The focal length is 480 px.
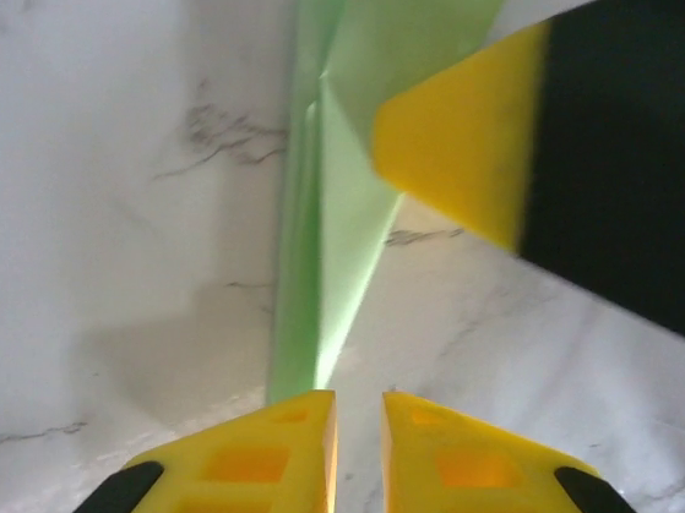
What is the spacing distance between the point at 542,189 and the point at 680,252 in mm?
22

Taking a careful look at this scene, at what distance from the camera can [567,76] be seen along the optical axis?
0.227 feet

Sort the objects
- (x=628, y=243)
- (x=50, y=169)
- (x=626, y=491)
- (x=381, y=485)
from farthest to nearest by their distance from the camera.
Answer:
(x=626, y=491)
(x=381, y=485)
(x=50, y=169)
(x=628, y=243)

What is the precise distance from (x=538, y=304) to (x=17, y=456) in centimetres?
15.6

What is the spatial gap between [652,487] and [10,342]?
284 millimetres

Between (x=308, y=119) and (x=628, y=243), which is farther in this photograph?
(x=308, y=119)

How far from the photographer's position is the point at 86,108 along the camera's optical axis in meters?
0.094

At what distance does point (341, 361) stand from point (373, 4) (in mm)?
93

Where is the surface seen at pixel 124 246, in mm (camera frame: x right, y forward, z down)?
(-45, 100, -2)

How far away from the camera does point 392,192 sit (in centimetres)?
13.2

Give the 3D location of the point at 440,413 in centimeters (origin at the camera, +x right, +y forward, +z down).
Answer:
(1.6, 7.9, 2.6)

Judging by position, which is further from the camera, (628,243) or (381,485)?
(381,485)

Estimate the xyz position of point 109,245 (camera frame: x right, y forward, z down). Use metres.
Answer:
(-0.047, 0.099, -0.002)

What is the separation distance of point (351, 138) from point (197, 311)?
0.057 metres

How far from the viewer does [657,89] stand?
66mm

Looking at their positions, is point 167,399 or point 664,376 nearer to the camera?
point 167,399

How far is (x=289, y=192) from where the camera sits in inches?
4.61

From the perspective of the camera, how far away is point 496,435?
71 millimetres

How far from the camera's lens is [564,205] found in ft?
0.237

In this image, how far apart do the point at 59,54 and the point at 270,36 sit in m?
0.043

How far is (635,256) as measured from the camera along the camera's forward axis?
0.070m

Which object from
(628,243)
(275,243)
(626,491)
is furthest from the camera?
(626,491)

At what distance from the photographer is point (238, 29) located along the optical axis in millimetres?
106
